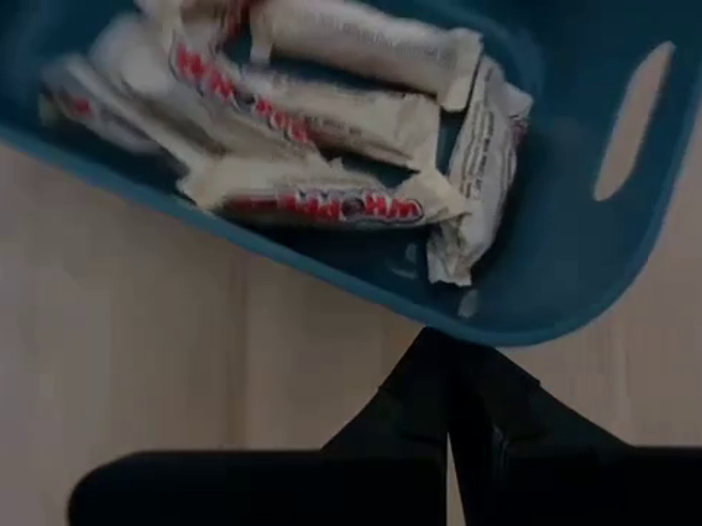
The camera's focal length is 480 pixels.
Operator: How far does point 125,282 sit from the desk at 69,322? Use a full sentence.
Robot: In the real scene, the desk at 69,322 and point 125,282 are separated by 0.8 inches, point to point.
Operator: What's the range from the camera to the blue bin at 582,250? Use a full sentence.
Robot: The camera is separated from the blue bin at 582,250 by 4.9 inches.
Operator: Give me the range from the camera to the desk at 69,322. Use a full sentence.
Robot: Judging by eye, the desk at 69,322 is 6.4 inches from the camera.
